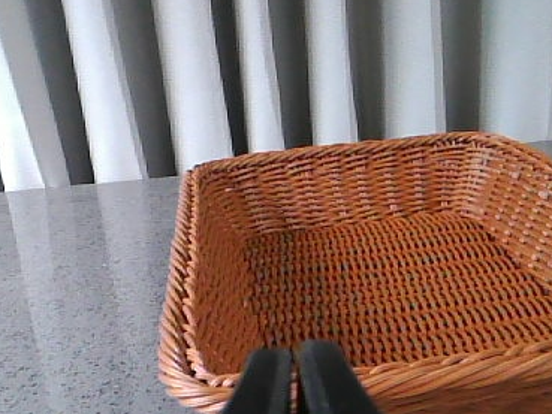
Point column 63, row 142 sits 785 mm from the camera.
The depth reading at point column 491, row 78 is 762 mm.
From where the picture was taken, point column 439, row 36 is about 721 mm away.
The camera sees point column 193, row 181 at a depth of 509 mm.
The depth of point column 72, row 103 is 782 mm.
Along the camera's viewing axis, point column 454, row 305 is 409 mm out.
